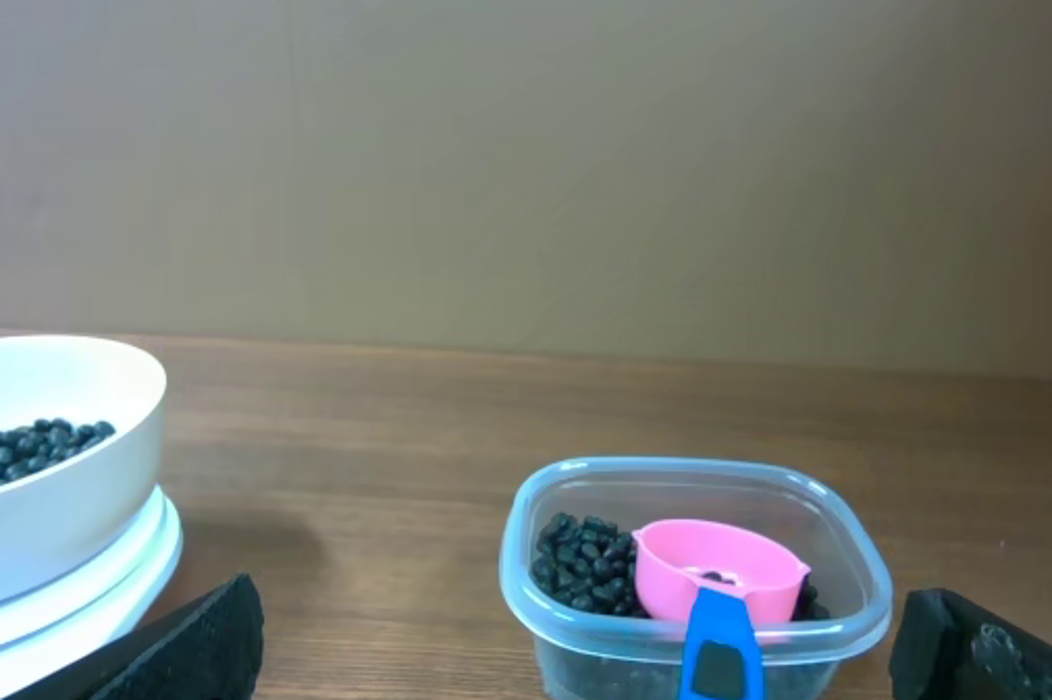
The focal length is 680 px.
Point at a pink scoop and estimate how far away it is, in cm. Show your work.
Pixel: (687, 547)
Edge pixels: (638, 569), (806, 574)
Size in the image = √((806 − 638)² + (574 − 569)²) = 168 px
True size ≈ 7.5 cm
Depth = focal length × true size / size in the image = 680 × 7.5 / 168 = 30.4 cm
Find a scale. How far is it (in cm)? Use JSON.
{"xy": [3, 644], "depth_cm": 27.1}
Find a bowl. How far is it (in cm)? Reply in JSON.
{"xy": [17, 532], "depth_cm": 25.4}
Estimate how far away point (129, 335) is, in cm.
61.0
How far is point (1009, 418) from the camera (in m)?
0.578
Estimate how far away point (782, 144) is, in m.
0.560
